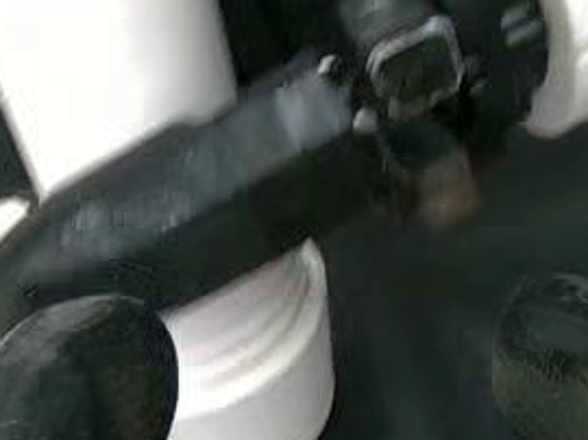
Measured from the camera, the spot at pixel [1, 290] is 129 mm away.
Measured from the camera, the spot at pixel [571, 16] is 129 mm away.
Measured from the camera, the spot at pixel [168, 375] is 97 mm away.
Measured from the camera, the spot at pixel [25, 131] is 140 mm away.
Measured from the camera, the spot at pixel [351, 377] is 219 mm away.
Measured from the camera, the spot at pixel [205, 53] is 138 mm away.
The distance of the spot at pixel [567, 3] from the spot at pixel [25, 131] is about 84 mm.
